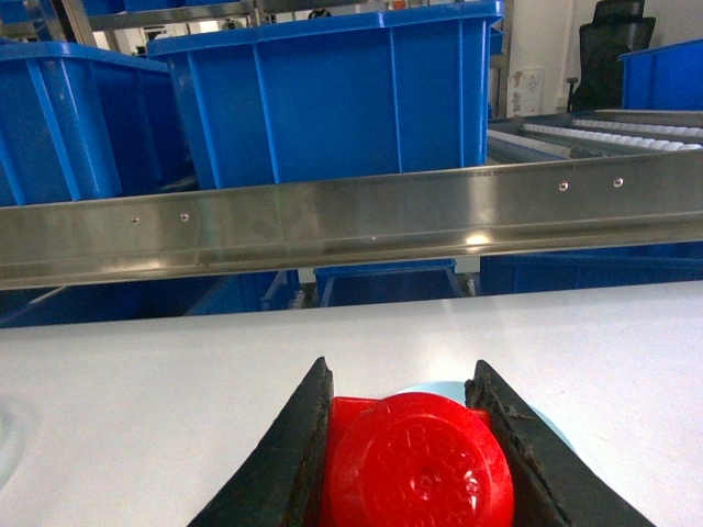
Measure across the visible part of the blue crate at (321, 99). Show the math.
Actual span ≈ 30.7 cm
Edges: (183, 115), (486, 82)
Span in the image = √((486 - 183)² + (115 - 82)²) = 305 px
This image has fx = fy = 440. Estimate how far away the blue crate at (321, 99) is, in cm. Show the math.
Distance = focal length × actual span / span in the image = 440 × 30.7 / 305 = 44.3 cm
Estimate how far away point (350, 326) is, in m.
0.533
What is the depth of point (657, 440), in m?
0.360
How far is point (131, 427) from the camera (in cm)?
42.5
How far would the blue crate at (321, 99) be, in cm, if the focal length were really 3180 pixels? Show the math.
Distance = focal length × actual span / span in the image = 3180 × 30.7 / 305 = 320.1 cm
